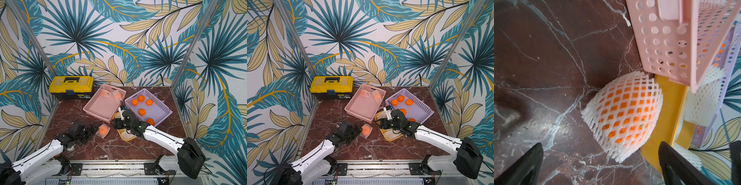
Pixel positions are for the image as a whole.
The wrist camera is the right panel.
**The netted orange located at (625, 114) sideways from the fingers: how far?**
0.025 m to the right, more or less.

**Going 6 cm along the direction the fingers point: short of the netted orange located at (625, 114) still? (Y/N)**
N.

